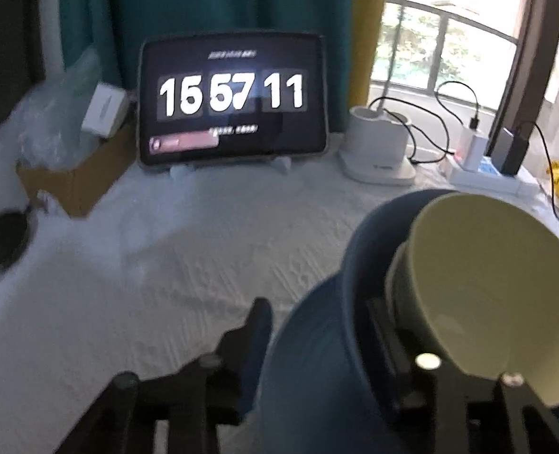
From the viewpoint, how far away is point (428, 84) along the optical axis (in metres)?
1.635

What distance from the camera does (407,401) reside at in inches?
2.38

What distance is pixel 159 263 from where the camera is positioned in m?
0.246

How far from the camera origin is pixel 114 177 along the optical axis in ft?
1.093

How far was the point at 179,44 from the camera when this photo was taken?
1.008ft

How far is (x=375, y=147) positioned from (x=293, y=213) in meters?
0.157

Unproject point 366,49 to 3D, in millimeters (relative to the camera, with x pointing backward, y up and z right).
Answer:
(-335, 247, 113)

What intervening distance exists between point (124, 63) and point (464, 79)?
2093mm

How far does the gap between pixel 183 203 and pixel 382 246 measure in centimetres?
23.7

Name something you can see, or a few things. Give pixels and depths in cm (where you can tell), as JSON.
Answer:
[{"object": "blue bowl", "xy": [365, 270], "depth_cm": 12.1}, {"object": "cream bowl", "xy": [498, 294], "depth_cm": 12.7}, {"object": "blue plate", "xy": [317, 412]}]

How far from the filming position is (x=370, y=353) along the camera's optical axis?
8.7 cm

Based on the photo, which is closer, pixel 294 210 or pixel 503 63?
pixel 294 210

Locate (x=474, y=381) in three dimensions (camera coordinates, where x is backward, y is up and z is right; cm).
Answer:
(-6.4, -4.7, 5.8)

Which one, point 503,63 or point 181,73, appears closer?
point 181,73

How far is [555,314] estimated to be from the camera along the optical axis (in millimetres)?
100

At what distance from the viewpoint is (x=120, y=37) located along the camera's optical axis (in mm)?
346

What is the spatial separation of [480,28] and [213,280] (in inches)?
86.32

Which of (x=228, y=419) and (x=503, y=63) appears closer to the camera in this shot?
(x=228, y=419)
